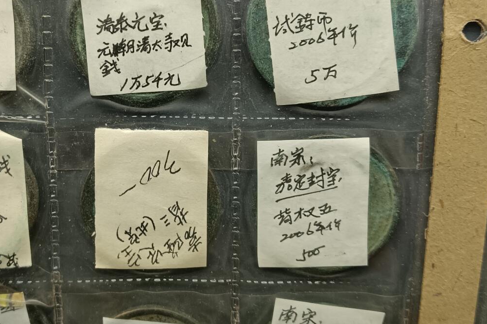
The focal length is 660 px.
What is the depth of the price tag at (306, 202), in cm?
15.3
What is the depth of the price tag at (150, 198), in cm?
15.3
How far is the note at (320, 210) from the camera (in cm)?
15.3
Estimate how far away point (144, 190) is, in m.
0.152
